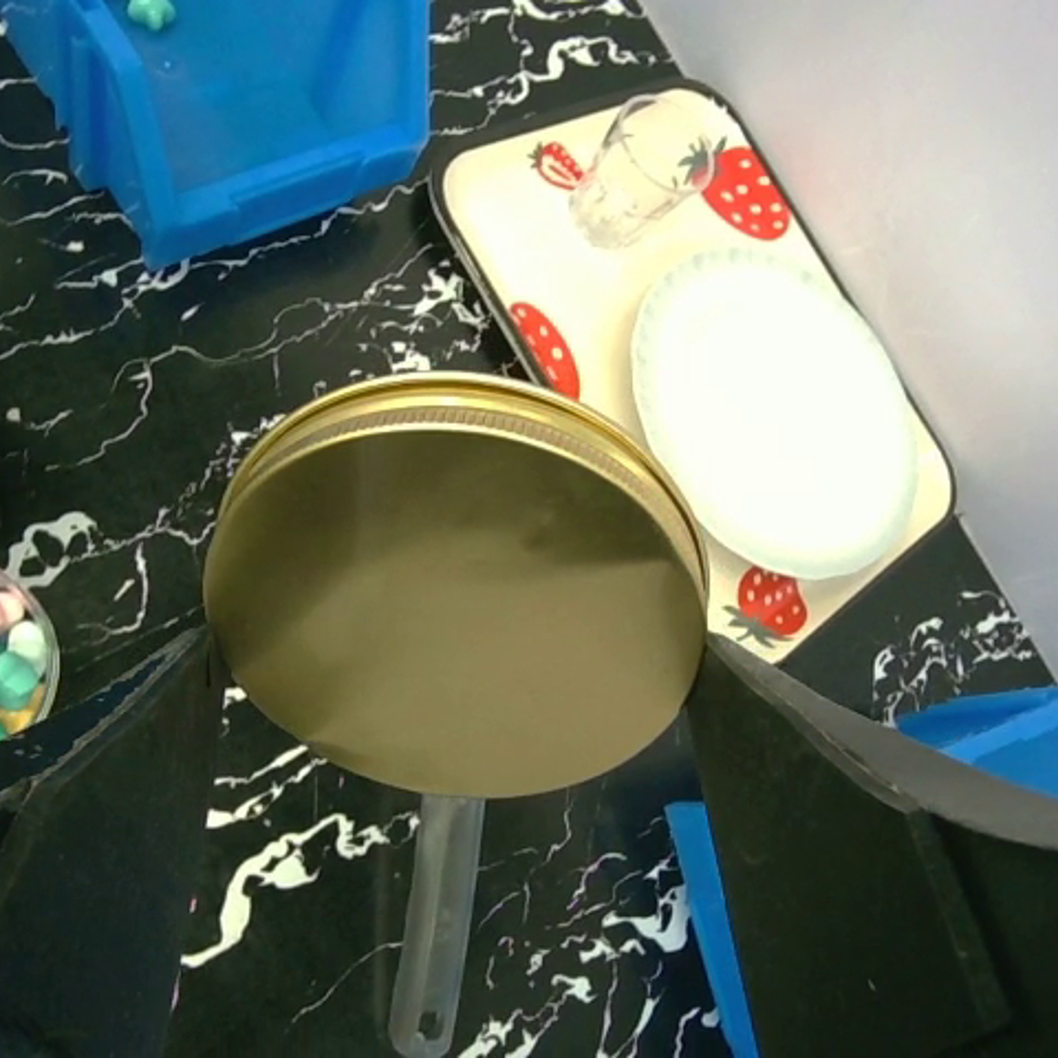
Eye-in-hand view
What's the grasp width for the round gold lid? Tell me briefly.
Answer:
Around 0.077 m, I'd say.
